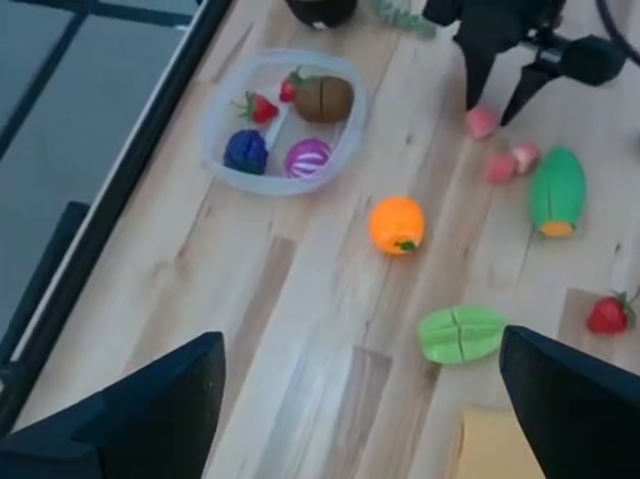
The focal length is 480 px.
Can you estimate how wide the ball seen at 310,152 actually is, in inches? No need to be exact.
2 in
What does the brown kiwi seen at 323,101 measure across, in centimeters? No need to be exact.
6 cm
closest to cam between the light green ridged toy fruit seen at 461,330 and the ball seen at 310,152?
The light green ridged toy fruit
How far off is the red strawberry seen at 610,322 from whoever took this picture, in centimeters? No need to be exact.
40 cm
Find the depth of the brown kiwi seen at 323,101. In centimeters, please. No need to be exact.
50 cm
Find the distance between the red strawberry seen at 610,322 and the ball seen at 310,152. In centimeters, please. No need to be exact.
31 cm
